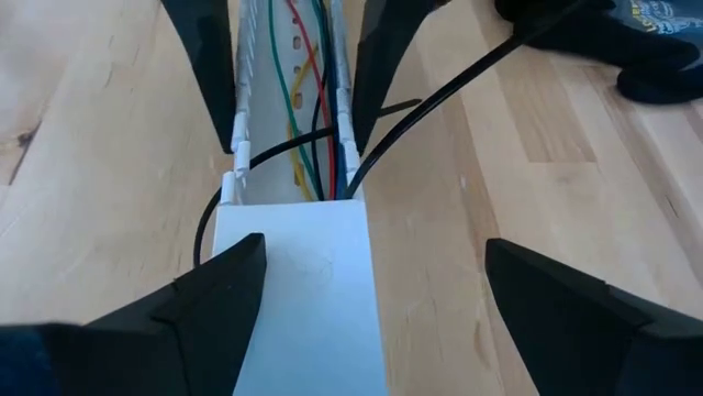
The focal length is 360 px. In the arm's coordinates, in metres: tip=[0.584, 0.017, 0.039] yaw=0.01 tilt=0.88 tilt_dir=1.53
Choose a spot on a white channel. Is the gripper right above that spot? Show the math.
White channel: pixel (302, 287)
Where the gripper would land: (366, 298)
Gap right in the picture ≈ -0.023 m
Gap up in the picture ≈ -0.012 m, ignoring height (the point only appears above the landing spot because of the viewpoint)
Picture right, in the arm's axes = (cos(yaw), sin(yaw)) = (cos(0.01), sin(0.01)) = (1.000, 0.010)
Picture up, in the arm's axes = (-sin(yaw), cos(yaw)) = (-0.010, 1.000)
Move = gap right * picture right + gap up * picture up = -0.023 * (1.000, 0.010) + (-0.012) * (-0.010, 1.000) = (-0.023, -0.012) m
Target = tip + move = (0.584, 0.017) + (-0.023, -0.012) = (0.561, 0.005) m
Distance to move = sqrt((-0.023)^2 + (-0.012)^2) = 0.026 m
Lined up (within 0.02 m)? 0.026 >= 0.02, so no
